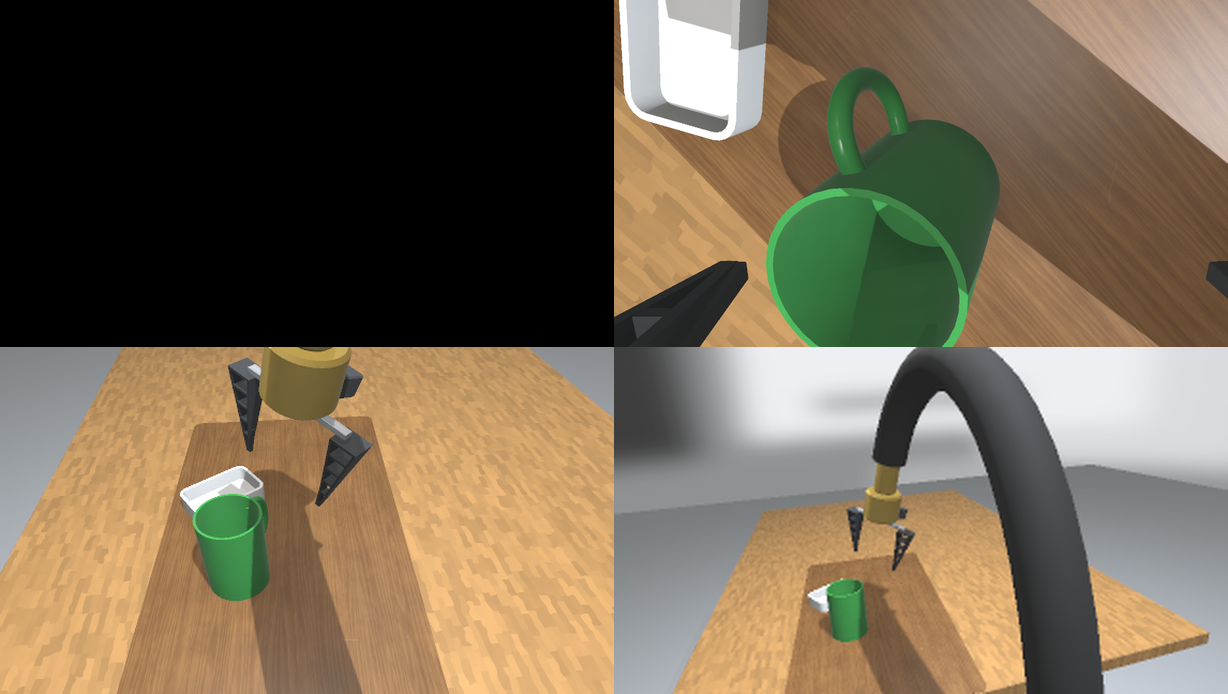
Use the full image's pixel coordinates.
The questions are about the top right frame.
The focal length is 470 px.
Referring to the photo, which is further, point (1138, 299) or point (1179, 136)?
point (1138, 299)

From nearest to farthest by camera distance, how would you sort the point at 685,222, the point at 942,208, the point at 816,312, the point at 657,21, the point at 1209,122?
the point at 942,208 < the point at 816,312 < the point at 1209,122 < the point at 657,21 < the point at 685,222

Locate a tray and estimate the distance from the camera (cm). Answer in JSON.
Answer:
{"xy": [695, 62], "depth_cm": 28.4}

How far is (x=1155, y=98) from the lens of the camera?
22.7 centimetres

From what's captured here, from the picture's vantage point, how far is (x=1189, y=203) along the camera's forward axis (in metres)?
0.239

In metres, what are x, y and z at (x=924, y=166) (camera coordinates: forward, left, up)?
(0.192, -0.001, 0.003)

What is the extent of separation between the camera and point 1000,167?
0.259 metres

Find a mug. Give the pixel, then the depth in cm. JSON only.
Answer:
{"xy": [876, 247], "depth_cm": 26.2}

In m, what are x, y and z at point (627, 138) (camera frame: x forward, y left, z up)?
(0.321, 0.201, 0.024)

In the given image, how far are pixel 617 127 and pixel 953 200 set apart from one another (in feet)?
0.863

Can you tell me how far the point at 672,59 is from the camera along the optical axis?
0.287 m

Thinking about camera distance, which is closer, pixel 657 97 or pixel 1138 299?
pixel 1138 299

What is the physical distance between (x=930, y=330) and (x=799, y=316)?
0.055 meters

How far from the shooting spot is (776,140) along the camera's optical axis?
11.43 inches

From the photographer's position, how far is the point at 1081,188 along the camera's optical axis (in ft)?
0.823

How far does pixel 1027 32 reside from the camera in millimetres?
233

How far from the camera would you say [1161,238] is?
0.249 m

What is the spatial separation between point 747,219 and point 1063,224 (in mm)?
204

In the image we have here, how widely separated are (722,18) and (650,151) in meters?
0.114
